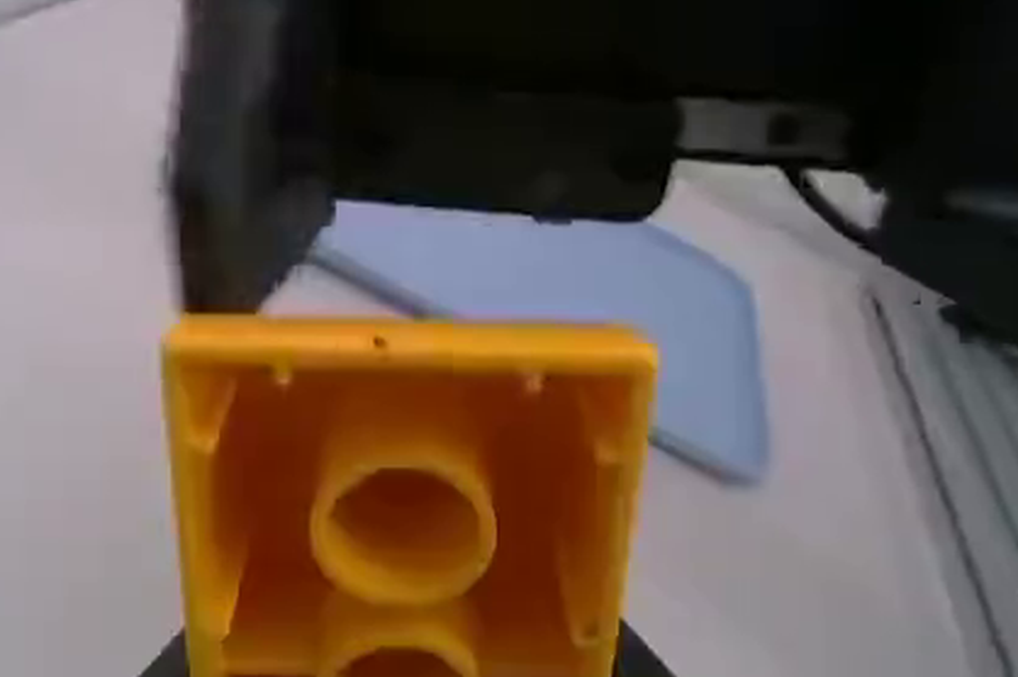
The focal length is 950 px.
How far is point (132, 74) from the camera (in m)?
0.628
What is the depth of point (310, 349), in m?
0.061
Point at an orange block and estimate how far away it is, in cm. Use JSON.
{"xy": [405, 493], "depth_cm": 7.2}
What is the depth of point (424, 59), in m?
0.144
